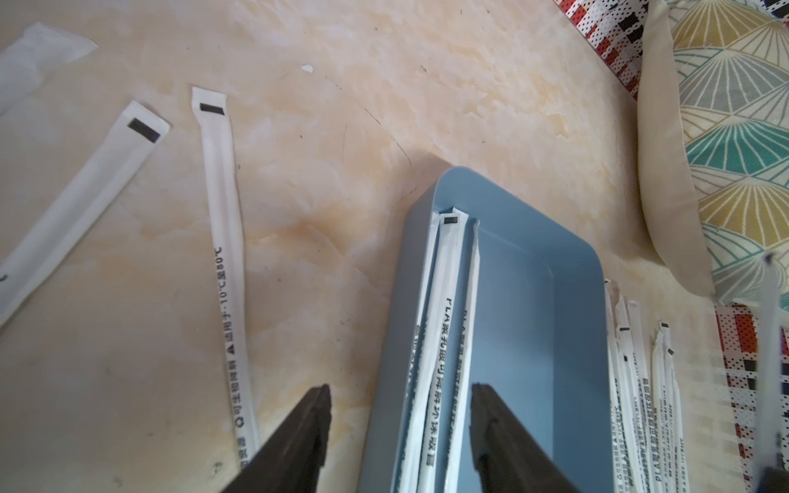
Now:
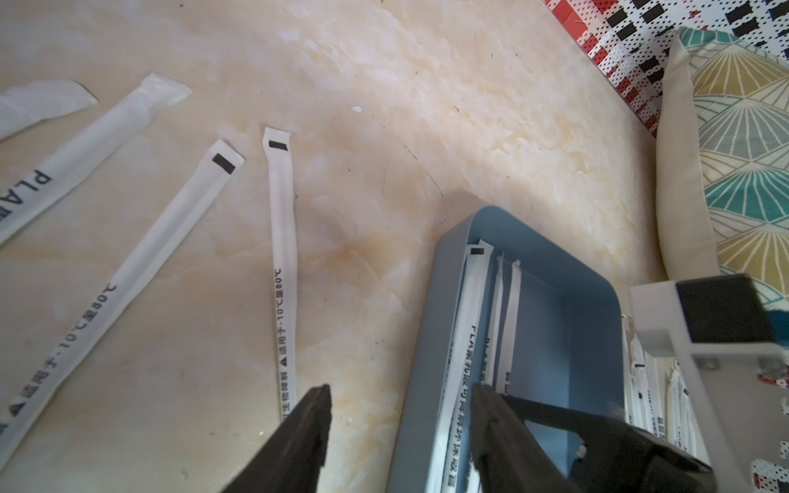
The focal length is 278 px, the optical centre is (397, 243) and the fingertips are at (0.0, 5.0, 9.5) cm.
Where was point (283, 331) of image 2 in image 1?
[228, 316]
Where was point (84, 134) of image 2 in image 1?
out of view
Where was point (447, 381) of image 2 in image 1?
[422, 357]
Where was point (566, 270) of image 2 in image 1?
[547, 237]
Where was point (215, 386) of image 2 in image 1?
[149, 382]
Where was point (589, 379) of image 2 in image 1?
[572, 345]
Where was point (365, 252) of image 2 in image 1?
[324, 226]
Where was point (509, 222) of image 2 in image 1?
[486, 188]
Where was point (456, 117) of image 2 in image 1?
[423, 78]
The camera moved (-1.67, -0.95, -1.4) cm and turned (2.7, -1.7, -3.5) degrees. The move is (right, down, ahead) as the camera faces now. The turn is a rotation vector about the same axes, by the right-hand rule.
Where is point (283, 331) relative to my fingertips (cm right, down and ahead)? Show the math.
Match in image 1: (228, 316)
Lens distortion: small
With the camera's turn undone = (228, 316) rotated by (-2.7, 1.7, 3.5) degrees = (233, 319)
Shift in x = 233 − 283 = -50 px
Pixels from centre = 233 − 397 = -164 px
Depth = (focal length × move right − pixels from centre × move ahead) / shift = (278 × (-1.67) − (-164) × (-1.4)) / (-50) = (-464.26 − 229.6) / (-50) = -693.86 / (-50) = 13.9 cm
Right of the camera ≈ -5.7 cm
Down from the camera ≈ 4.2 cm
From the fingertips = (right, down, depth) − fingertips = (-5.7, 4.2, 13.9) − (0.0, 5.0, 9.5) = (-5.7, -0.8, 4.4) cm
Between the fingers? no
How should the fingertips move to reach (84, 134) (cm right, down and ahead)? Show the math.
Match in image 1: out of view, so can't triangulate
Estimated depth ≈ 11.3 cm
Right of the camera ≈ -12.8 cm
Down from the camera ≈ -4.2 cm
From the fingertips = (right, down, depth) − fingertips = (-12.8, -4.2, 11.3) − (0.0, 5.0, 9.5) = (-12.8, -9.2, 1.8) cm
Between the fingers? no
